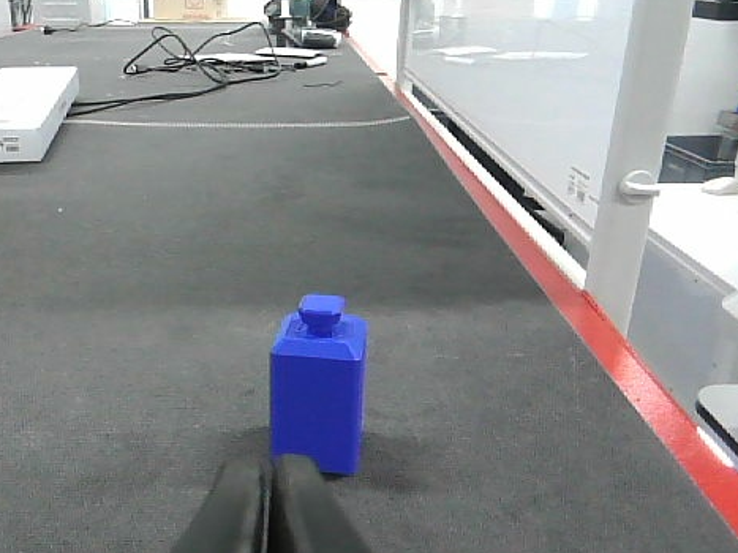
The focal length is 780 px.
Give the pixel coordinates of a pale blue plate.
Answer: Not found
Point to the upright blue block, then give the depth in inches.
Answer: [318, 389], 15 inches
